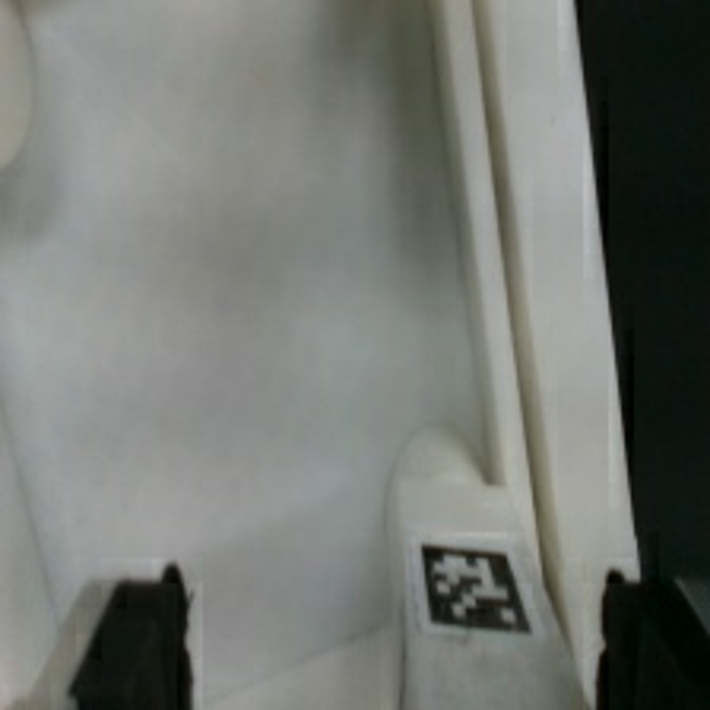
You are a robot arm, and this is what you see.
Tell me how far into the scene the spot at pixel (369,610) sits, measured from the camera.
I'd say 6.7 inches.
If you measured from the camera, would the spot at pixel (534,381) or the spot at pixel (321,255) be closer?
The spot at pixel (534,381) is nearer.
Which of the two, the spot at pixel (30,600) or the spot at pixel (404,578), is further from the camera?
Probably the spot at pixel (30,600).
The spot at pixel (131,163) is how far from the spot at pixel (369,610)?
4.4 inches
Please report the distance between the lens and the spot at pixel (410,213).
The spot at pixel (410,213) sits about 6.1 inches away.
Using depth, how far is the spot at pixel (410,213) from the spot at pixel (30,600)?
My estimate is 5.9 inches.
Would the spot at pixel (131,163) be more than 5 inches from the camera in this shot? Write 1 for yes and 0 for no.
1
